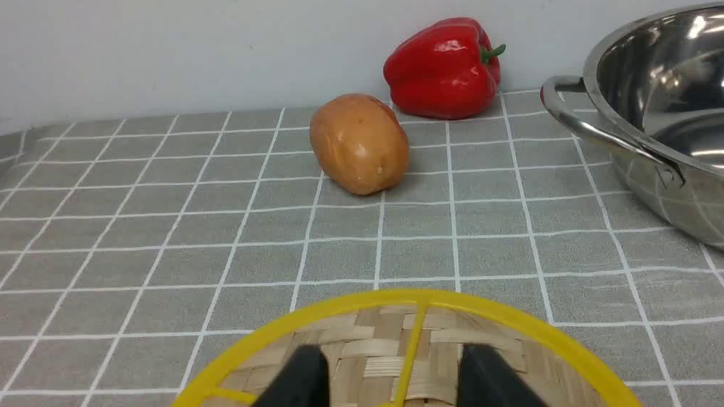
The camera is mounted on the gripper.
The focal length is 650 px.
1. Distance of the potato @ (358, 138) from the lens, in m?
That's 0.385m.
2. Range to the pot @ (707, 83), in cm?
I'd estimate 44.5cm.
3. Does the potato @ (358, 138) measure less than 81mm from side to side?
yes
